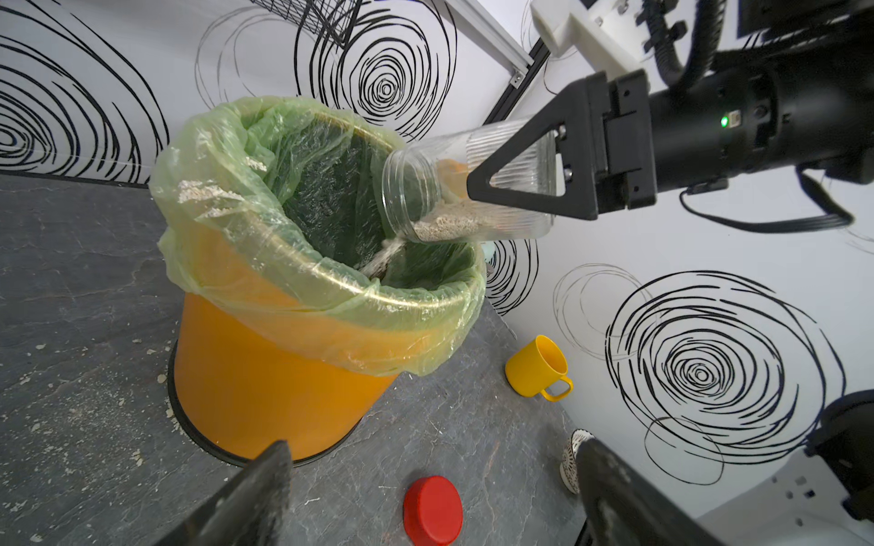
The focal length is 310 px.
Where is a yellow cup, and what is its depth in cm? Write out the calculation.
Location: (535, 368)
Endpoints: (518, 393), (563, 355)
Apparent size = √((563 - 518)² + (393 - 355)²) = 59 px
Real size ≈ 11.3 cm
Depth = focal length × real size / apparent size = 310 × 11.3 / 59 = 59.4 cm
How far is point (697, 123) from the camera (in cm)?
16.4
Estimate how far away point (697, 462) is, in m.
0.578
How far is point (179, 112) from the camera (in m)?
0.439
